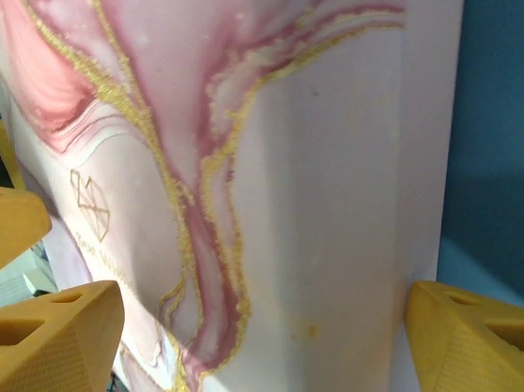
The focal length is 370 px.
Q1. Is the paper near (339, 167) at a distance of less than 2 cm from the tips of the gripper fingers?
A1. no

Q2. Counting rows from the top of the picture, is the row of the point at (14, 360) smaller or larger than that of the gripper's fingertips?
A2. larger

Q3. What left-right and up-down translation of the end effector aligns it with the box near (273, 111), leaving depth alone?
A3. right by 0.1 cm, then up by 5.6 cm

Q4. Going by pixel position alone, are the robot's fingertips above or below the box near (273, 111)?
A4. below

